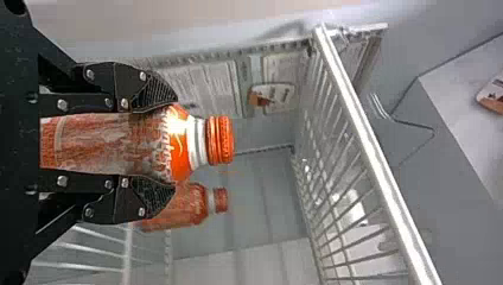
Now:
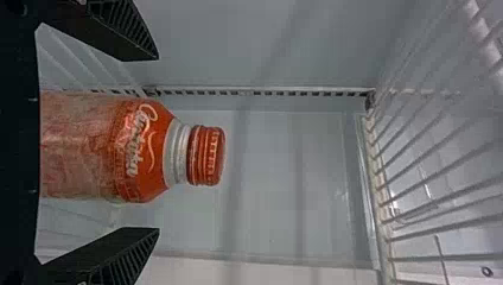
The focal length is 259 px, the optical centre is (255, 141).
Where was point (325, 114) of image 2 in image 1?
[272, 158]
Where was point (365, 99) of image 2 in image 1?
[290, 149]
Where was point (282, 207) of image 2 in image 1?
[258, 216]
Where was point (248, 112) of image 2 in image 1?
[228, 165]
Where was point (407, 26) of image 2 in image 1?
[296, 120]
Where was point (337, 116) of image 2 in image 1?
[279, 158]
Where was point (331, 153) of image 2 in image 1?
[279, 180]
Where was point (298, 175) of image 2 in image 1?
[263, 196]
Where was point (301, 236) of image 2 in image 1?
[270, 229]
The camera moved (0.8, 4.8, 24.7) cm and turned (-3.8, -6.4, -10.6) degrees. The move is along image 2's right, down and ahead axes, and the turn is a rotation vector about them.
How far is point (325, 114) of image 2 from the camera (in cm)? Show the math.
Match in image 1: (272, 158)
Lens distortion: small
With the camera's turn undone = (272, 158) rotated by (3.8, 6.4, 10.6) degrees = (299, 147)
Parallax in y = 147 − 114 = 33 px
Pixels from centre = 147 − 141 = 6 px
Depth = (focal length × move down − pixels from centre × move ahead) ÷ parallax = (259 × 4.8 − 6 × 24.7) ÷ 33 = (1243.2 − 148.2) ÷ 33 = 1095 ÷ 33 = 33.2 cm
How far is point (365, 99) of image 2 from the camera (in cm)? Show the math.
Match in image 1: (290, 149)
Lens distortion: small
With the camera's turn undone = (290, 149) rotated by (3.8, 6.4, 10.6) degrees = (319, 141)
Parallax in x = 319 − 365 = -46 px
Pixels from centre = 319 − 255 = 64 px
Depth = (focal length × move right − pixels from centre × move ahead) ÷ parallax = (259 × 0.8 − 64 × 24.7) ÷ (-46) = (207.2 − 1580.8) ÷ (-46) = -1373.6 ÷ (-46) = 29.9 cm
